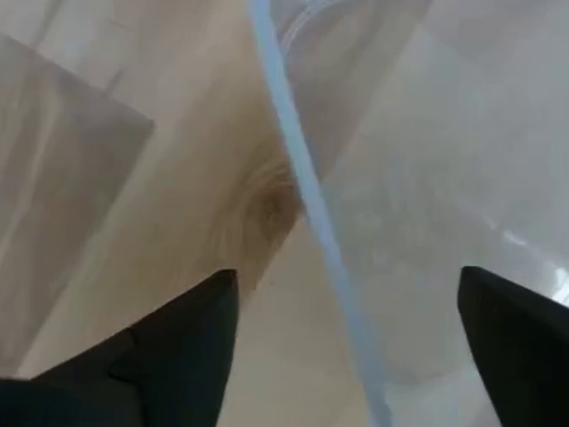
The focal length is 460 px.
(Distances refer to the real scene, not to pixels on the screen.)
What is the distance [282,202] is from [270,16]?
4.9 cm

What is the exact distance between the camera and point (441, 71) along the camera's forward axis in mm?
127

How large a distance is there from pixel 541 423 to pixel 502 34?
0.338 ft

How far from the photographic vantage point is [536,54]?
0.427ft

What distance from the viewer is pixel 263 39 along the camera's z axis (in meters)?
0.119

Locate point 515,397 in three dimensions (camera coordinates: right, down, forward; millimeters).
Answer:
(42, 33, 81)

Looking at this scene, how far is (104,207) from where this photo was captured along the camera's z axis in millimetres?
121

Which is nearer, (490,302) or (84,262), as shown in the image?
(490,302)

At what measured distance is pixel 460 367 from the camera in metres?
0.147

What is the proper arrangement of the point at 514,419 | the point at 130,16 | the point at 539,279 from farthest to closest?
the point at 539,279
the point at 130,16
the point at 514,419

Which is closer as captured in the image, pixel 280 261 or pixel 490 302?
pixel 490 302

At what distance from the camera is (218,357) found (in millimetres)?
89

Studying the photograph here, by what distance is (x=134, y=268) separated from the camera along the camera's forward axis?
0.125m

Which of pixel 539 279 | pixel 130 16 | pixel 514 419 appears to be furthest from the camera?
pixel 539 279

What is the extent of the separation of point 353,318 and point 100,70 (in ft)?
0.316

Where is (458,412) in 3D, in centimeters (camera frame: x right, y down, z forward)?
(5.8, 6.6, 15.0)

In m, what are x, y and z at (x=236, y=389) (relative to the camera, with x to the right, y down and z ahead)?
(-0.014, 0.052, 0.136)

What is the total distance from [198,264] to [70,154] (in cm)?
4.3

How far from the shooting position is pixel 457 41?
4.97 inches

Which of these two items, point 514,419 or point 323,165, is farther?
point 323,165

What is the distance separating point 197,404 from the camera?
0.079 m

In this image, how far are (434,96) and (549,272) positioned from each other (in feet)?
0.230

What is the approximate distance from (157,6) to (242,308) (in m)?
0.082
